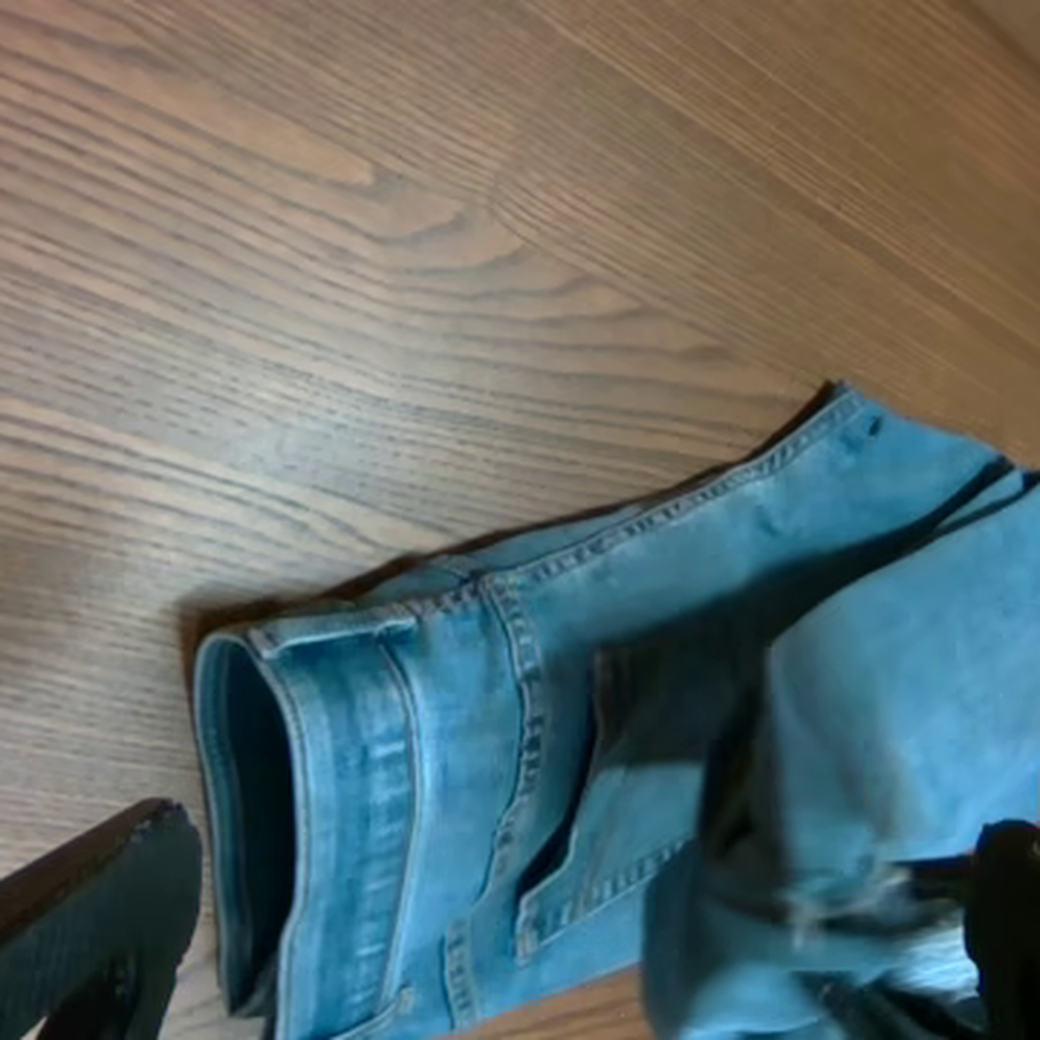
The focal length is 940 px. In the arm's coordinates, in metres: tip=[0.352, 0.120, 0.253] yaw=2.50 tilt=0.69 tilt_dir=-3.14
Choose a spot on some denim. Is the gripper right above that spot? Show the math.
Denim: at (460, 726)
Where the gripper would land: (151, 579)
Gap right in the picture ≈ 0.076 m
Gap up in the picture ≈ -0.042 m
Picture right, in the arm's axes = (cos(yaw), sin(yaw)) = (cos(2.50), sin(2.50)) = (-0.801, 0.598)
Picture up, in the arm's axes = (-sin(yaw), cos(yaw)) = (-0.598, -0.801)
Move = gap right × picture right + gap up × picture up = 0.076 × (-0.801, 0.598) + (-0.042) × (-0.598, -0.801) = (-0.036, 0.079) m
Target = tip + move = (0.352, 0.120) + (-0.036, 0.079) = (0.316, 0.199) m
Distance to move = √((-0.036)² + 0.079²) = 0.087 m
Lined up (within 0.02 m)? 0.087 ≥ 0.02, so no
